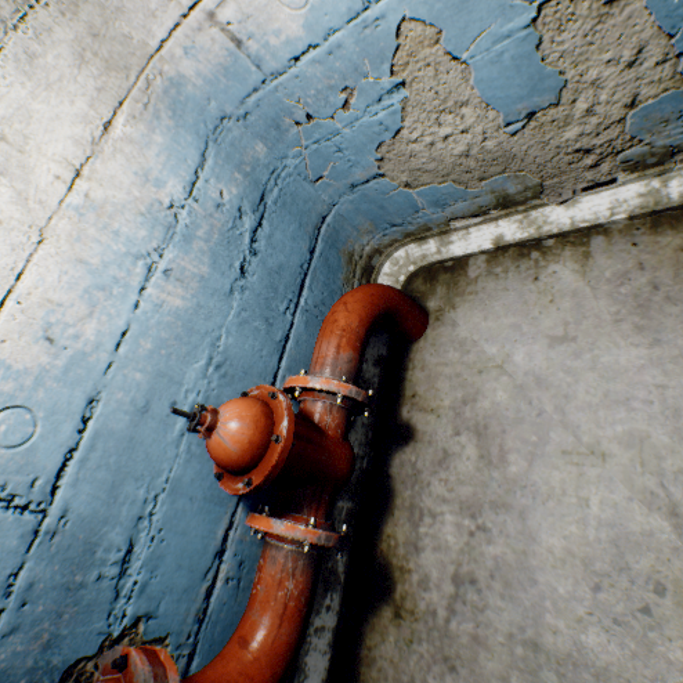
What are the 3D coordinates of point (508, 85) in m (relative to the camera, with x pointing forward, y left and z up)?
(1.44, -0.57, 0.88)

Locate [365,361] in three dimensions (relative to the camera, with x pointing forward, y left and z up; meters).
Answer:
(2.31, -0.13, -0.09)

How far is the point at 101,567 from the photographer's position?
1385 mm

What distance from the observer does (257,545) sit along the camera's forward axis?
1.80m

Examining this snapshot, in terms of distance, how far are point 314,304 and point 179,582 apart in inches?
47.4

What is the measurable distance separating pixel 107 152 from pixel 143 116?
0.71ft

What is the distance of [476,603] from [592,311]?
117 cm

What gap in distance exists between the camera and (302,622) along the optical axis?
1.55 metres

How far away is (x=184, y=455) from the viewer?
5.24 ft

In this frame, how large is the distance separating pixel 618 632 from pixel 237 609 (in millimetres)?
1241

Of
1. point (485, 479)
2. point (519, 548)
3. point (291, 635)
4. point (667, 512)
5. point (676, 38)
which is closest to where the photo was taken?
point (676, 38)

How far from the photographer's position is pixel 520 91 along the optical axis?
4.78 feet

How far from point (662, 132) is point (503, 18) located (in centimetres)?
72

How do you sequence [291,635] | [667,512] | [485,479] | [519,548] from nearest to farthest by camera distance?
[667,512], [291,635], [519,548], [485,479]

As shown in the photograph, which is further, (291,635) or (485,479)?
(485,479)

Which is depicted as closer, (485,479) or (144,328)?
(144,328)

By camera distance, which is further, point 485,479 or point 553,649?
point 485,479

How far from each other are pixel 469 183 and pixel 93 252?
1.52 metres

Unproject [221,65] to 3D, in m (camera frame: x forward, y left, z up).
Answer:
(1.60, 0.46, 1.06)

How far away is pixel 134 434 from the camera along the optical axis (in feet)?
4.83

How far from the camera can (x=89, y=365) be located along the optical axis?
1381 millimetres

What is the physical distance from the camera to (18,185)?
126 centimetres

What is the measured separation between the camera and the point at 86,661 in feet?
4.42
